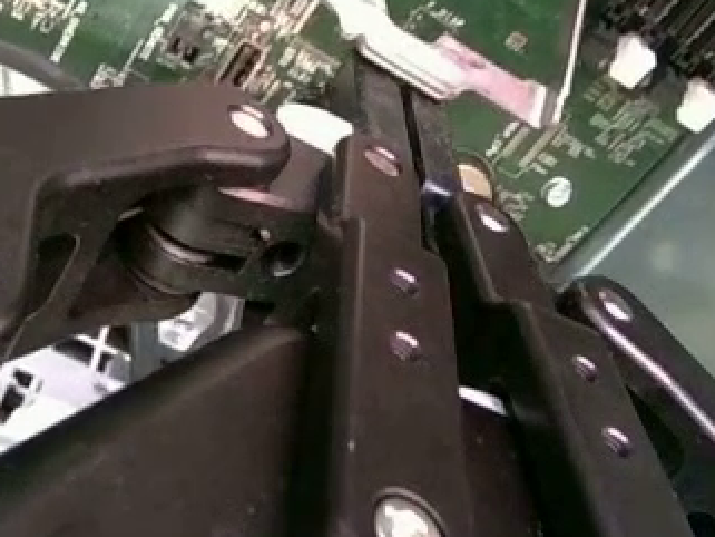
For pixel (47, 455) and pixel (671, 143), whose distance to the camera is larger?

pixel (671, 143)

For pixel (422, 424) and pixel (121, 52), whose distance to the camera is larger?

pixel (121, 52)

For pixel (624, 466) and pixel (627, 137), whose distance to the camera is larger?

pixel (627, 137)

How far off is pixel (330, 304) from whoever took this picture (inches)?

4

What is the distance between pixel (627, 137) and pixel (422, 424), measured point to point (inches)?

6

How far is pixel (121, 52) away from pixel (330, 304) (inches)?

5

